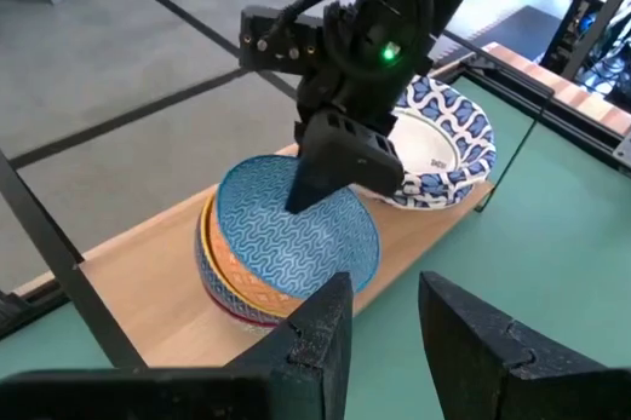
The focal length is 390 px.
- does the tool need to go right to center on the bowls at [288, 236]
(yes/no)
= no
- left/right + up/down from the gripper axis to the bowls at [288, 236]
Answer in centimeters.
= left 6 / down 6
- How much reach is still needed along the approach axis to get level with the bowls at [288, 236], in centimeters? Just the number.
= 18
